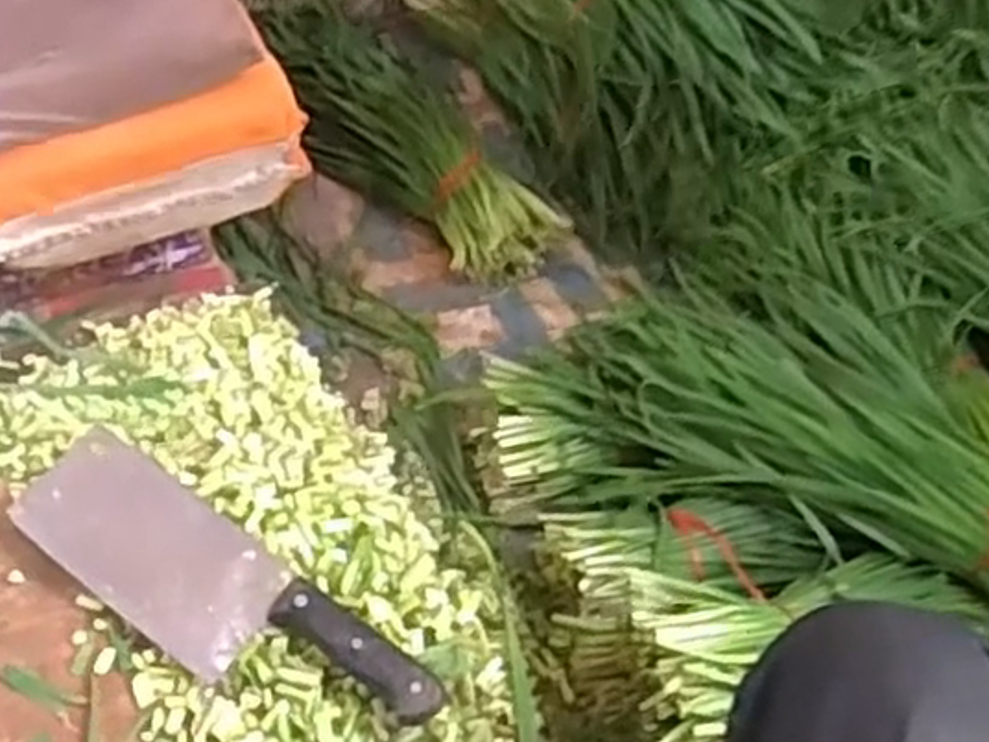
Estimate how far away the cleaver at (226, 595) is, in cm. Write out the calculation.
Endpoints: (57, 460), (408, 725)
Actual span ≈ 25.7 cm
Apparent span = √((408 − 57)² + (725 − 460)²) = 440 px
Focal length ≈ 1250 px
Depth = focal length × actual span / apparent span = 1250 × 25.7 / 440 = 73.0 cm
